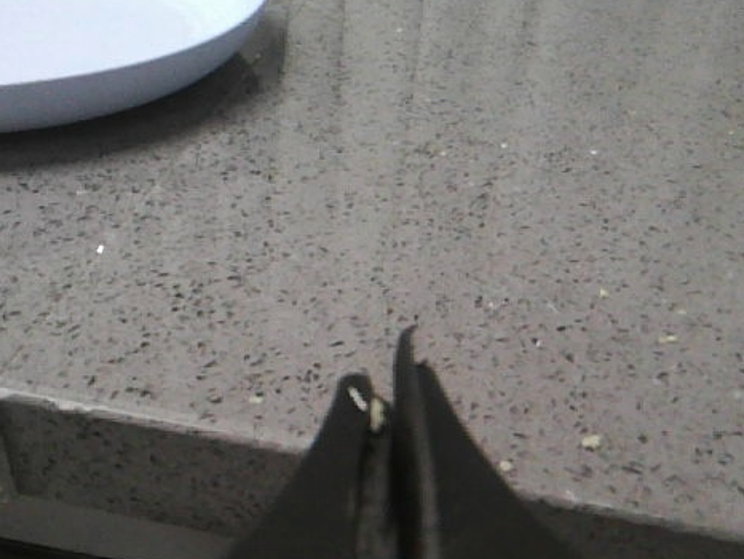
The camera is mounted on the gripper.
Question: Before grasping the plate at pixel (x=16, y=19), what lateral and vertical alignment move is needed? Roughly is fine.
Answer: Left 170 millimeters; up 28 millimeters

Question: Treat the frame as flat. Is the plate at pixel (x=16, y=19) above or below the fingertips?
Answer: Above

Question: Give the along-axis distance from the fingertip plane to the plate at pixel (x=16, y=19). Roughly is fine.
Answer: About 274 millimeters

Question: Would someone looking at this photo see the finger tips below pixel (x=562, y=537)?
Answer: No

